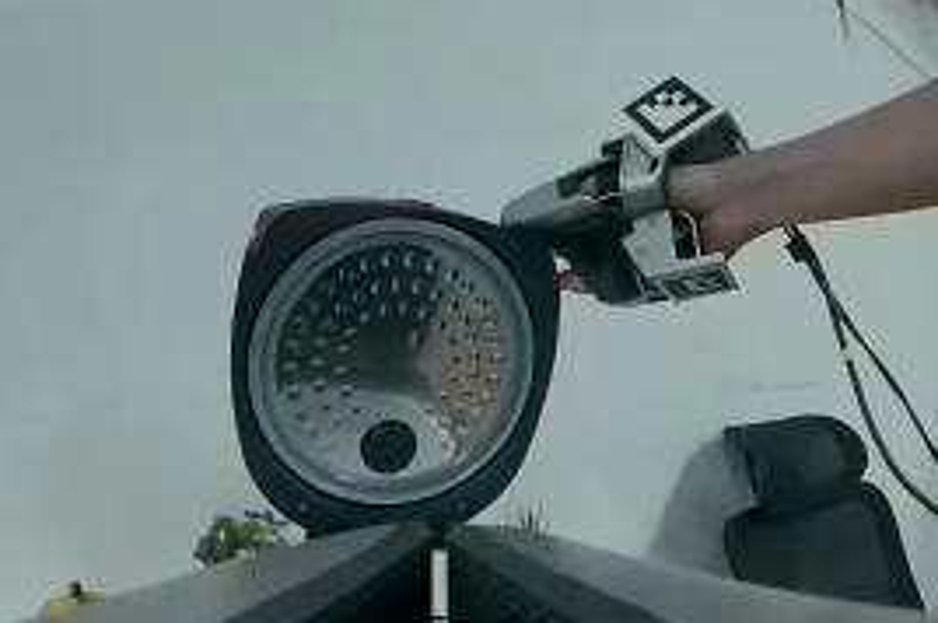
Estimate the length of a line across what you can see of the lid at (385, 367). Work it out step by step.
Physical size ≈ 26.5 cm
Endpoints: (232, 367), (551, 367)
Apparent size = 551 - 232 = 319 px
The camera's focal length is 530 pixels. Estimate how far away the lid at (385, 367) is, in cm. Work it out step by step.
Depth = focal length * physical size / apparent size = 530 * 26.5 / 319 = 44.0 cm
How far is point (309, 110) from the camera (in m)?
0.66
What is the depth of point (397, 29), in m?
0.71
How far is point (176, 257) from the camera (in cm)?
57.7
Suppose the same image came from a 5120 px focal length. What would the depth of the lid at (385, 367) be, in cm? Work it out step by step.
Depth = focal length * physical size / apparent size = 5120 * 26.5 / 319 = 425.3 cm
